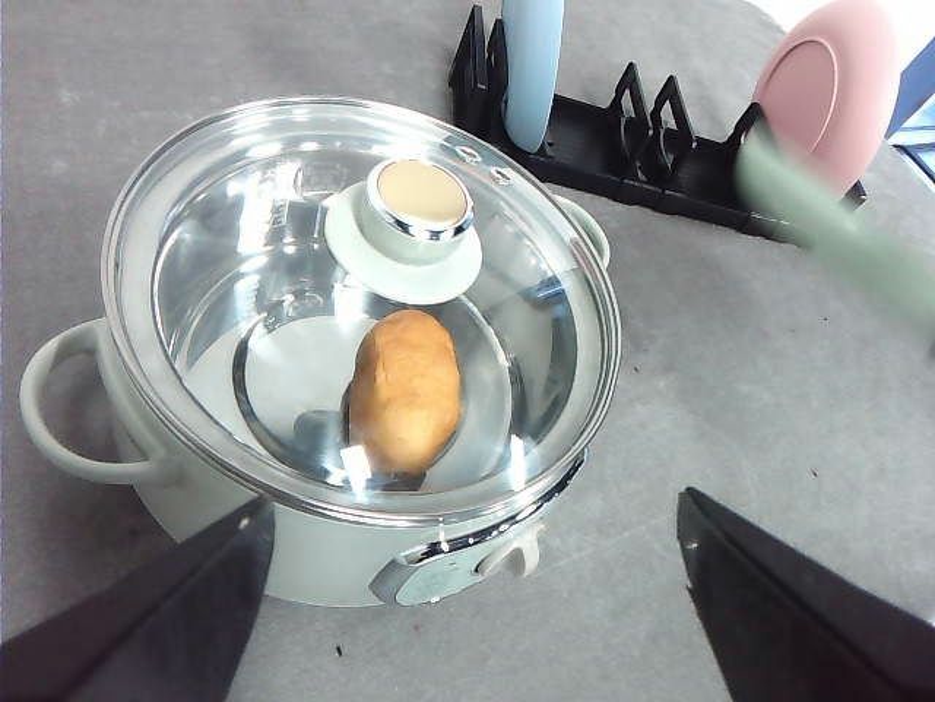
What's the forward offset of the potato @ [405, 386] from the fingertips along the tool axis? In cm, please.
The potato @ [405, 386]: 20.0 cm.
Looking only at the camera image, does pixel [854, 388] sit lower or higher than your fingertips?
In the camera image, pixel [854, 388] appears higher than the fingertips.
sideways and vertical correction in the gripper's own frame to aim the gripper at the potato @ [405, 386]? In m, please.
Go 0.038 m left and 0.062 m down.
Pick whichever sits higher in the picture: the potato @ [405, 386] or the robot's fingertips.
The potato @ [405, 386] is higher in the picture.
